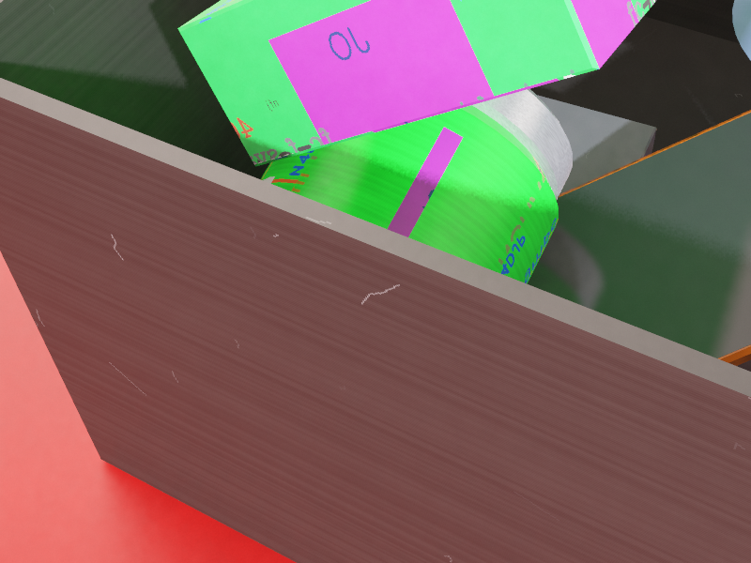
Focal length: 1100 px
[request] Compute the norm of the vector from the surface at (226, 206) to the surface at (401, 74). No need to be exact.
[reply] 2 inches
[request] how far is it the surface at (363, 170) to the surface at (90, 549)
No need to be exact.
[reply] 6 inches
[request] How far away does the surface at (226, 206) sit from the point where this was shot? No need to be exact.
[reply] 8 inches
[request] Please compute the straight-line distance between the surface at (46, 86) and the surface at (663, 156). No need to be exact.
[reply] 8 inches
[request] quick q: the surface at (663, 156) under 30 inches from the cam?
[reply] yes
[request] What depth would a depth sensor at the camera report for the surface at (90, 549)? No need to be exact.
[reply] 14 inches
